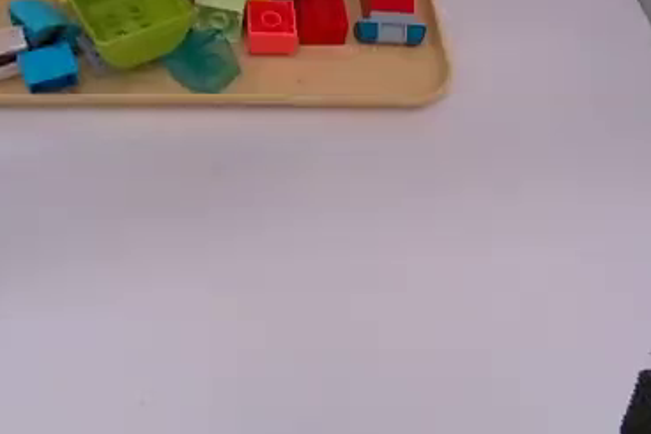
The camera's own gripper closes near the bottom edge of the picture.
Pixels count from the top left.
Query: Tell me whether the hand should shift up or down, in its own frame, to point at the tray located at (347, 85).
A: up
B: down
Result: B
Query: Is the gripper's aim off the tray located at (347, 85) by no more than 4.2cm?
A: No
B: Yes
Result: A
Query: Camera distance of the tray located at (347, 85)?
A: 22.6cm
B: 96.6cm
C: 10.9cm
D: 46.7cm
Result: D
